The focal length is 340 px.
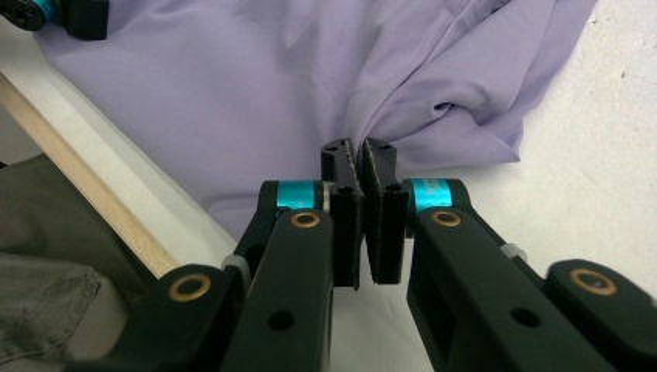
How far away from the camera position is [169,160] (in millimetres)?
123

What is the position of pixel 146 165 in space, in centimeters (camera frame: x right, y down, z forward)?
(-7.0, -0.8, 13.0)

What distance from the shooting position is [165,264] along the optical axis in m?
0.12

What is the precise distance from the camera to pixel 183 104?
13.4 cm

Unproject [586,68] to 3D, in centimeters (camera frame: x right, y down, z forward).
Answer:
(10.9, -4.9, 14.1)

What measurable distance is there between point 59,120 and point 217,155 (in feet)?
0.31

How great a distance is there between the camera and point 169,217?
0.411 feet

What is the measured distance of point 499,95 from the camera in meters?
0.11

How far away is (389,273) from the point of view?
81mm

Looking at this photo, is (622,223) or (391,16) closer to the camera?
(622,223)

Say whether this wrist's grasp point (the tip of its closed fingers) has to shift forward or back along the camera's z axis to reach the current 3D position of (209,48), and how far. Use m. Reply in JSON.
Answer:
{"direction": "forward", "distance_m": 0.032}

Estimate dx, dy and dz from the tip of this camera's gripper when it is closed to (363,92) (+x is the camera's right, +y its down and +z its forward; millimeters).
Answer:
(3, -38, 2)

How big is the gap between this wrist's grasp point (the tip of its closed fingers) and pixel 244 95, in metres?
0.06

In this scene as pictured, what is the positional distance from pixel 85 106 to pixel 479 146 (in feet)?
0.56

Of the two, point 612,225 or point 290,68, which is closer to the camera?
point 612,225

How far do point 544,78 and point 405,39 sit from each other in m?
0.06

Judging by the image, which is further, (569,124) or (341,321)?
(569,124)

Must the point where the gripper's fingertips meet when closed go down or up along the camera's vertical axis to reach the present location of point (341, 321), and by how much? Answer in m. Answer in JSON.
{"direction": "down", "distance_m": 0.035}

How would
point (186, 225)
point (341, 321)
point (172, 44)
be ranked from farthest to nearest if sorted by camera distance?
point (172, 44), point (186, 225), point (341, 321)

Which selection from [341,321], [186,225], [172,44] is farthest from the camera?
[172,44]

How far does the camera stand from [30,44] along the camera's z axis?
0.18 meters

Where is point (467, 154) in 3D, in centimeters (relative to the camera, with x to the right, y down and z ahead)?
(4.3, -1.0, 10.5)

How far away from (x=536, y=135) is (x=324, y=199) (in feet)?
0.31

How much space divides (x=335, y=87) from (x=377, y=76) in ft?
0.05

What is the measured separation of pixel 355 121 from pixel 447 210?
5.1cm

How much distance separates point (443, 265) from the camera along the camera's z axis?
0.06 meters

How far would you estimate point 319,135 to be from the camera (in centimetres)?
11.5
